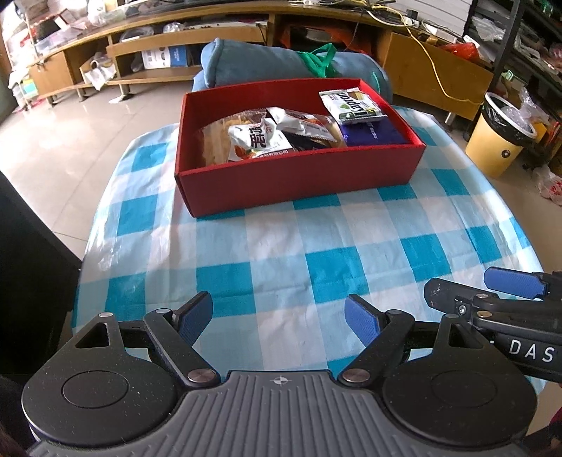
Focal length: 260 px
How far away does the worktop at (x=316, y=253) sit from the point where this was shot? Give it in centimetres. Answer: I'd estimate 26.7 centimetres.
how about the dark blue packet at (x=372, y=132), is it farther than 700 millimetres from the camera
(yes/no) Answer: no
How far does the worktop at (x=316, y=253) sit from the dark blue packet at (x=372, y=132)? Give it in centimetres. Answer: ~15.8 centimetres
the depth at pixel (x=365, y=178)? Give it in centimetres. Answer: Pixel (x=365, y=178) sits about 29.4 centimetres away.
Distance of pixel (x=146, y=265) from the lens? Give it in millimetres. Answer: It's roughly 254 millimetres from the lens.
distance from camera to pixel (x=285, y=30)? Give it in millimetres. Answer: 709 millimetres.
